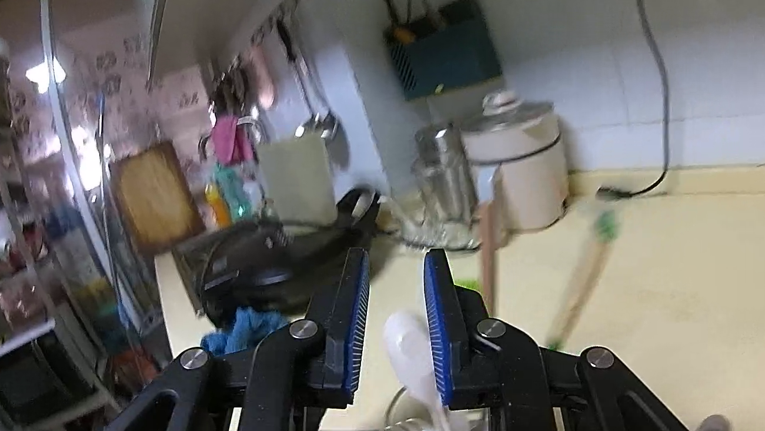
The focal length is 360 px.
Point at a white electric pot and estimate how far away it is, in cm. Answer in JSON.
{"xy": [516, 135], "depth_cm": 50.9}
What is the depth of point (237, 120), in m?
0.958
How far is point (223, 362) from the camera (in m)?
0.074
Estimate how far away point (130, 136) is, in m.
1.186
